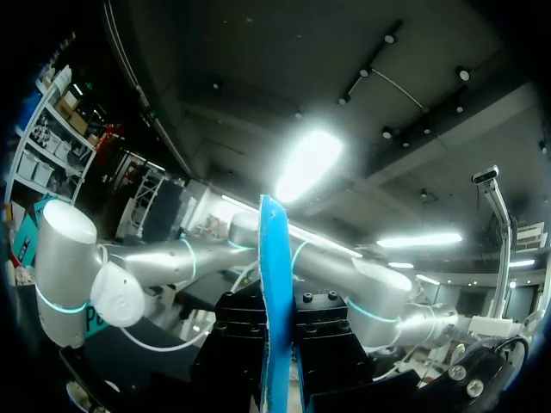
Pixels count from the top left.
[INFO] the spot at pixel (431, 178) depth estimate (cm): 232
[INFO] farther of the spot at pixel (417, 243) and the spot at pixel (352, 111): spot at pixel (417, 243)
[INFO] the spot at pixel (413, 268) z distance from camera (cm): 576
